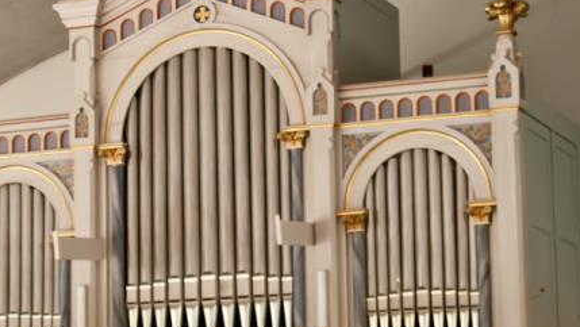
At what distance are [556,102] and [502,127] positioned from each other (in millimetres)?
4283

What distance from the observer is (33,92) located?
62.3 ft

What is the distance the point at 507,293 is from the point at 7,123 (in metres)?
4.36

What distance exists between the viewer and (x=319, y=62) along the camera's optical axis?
1343 centimetres

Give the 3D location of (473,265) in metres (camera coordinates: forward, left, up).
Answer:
(12.81, -1.31, -0.73)

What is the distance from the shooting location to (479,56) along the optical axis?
17283 mm

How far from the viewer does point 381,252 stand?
1309 cm

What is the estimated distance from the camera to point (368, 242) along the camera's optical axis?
43.2 feet

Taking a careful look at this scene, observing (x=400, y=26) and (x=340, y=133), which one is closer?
(x=340, y=133)

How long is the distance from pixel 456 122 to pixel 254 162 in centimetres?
158

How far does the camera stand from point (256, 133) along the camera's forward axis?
1357 cm

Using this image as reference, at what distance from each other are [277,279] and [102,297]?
1434 millimetres

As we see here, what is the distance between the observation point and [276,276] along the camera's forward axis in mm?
13335

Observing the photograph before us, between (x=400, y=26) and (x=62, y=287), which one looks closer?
(x=62, y=287)

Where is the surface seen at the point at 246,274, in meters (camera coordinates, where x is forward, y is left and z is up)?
(13.39, 0.32, -0.83)

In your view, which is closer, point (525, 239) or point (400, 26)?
point (525, 239)

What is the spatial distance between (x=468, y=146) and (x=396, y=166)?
22.8 inches

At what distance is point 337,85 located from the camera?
13423 millimetres

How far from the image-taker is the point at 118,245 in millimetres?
13794

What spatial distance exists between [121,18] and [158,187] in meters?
1.42

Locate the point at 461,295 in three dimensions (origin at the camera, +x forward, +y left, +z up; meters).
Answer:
(12.80, -1.22, -0.94)
